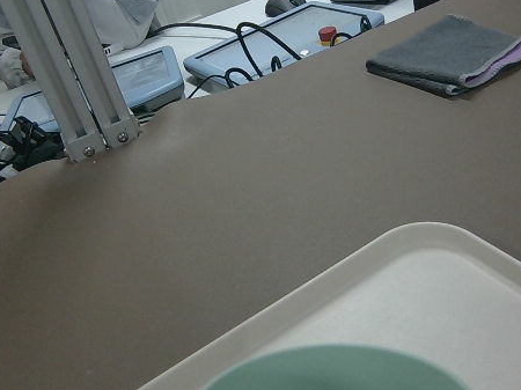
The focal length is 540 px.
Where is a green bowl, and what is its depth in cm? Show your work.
Location: (313, 374)
Edges: (222, 374), (450, 374)
Span in the image = 450 - 222 = 228 px
True span: about 10.9 cm
Depth = focal length * true span / span in the image = 540 * 10.9 / 228 = 25.8 cm
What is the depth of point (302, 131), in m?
0.471
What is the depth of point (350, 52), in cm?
60.2
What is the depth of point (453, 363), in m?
0.246
